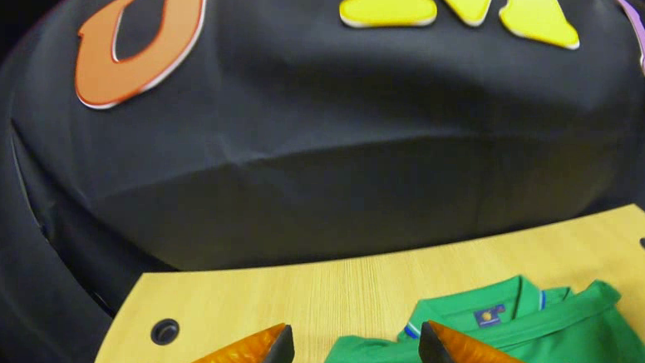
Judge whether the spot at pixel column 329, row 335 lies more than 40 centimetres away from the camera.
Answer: Nope
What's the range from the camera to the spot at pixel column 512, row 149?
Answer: 28.8 centimetres
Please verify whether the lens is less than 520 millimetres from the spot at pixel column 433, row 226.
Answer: Yep
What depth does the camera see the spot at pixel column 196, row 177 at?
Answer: 33.4 centimetres
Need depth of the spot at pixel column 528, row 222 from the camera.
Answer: 33.2 centimetres
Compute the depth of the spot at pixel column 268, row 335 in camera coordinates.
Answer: 11.7 centimetres
